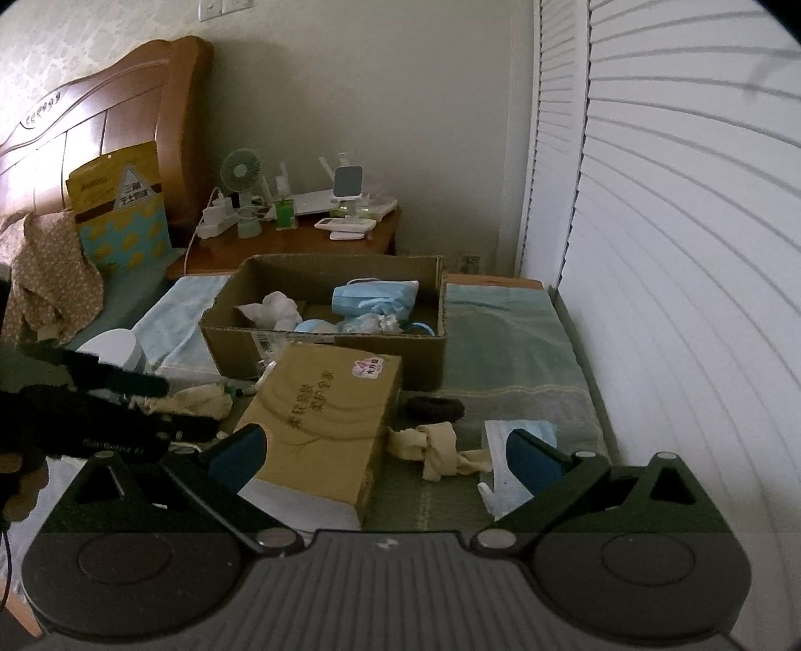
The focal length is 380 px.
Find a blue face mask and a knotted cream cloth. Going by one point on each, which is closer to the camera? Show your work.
Blue face mask: pixel (360, 297), depth ≈ 38.6 cm
Knotted cream cloth: pixel (429, 443), depth ≈ 25.5 cm
Compare the depths: 25.5 < 38.6
Answer: knotted cream cloth
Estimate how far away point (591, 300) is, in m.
0.37
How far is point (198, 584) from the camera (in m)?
0.04
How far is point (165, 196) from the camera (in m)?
0.79
